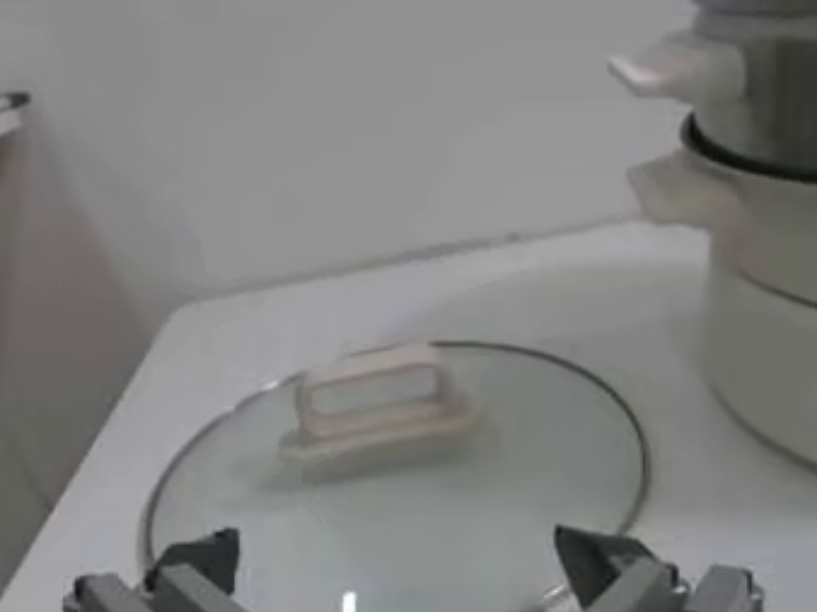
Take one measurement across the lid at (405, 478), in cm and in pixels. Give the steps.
True size ≈ 28.3 cm
Edge pixels: (161, 483), (650, 474)
Apparent size = √((650 - 161)² + (483 - 474)²) = 489 px
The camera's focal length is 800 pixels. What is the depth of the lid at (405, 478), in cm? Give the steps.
Depth = focal length × true size / apparent size = 800 × 28.3 / 489 = 46.3 cm
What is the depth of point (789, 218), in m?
0.33
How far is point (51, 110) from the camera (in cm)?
71.9
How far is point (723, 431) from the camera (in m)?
0.42
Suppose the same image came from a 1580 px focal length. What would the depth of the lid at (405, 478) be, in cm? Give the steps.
Depth = focal length × true size / apparent size = 1580 × 28.3 / 489 = 91.4 cm
